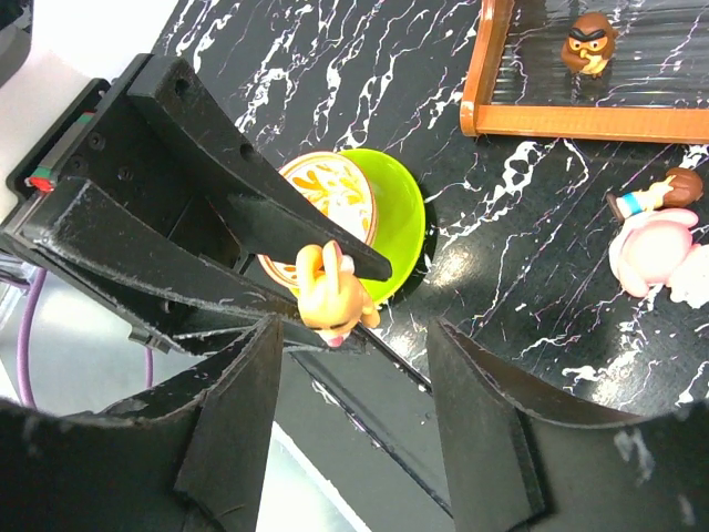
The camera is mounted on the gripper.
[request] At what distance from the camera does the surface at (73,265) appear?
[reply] 0.133 m
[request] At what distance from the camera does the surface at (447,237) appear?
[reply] 0.360 m
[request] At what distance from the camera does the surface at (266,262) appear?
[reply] 0.367 m
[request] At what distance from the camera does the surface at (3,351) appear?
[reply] 0.653 m
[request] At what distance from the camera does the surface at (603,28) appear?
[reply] 0.266 m
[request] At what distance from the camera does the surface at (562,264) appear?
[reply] 0.315 m
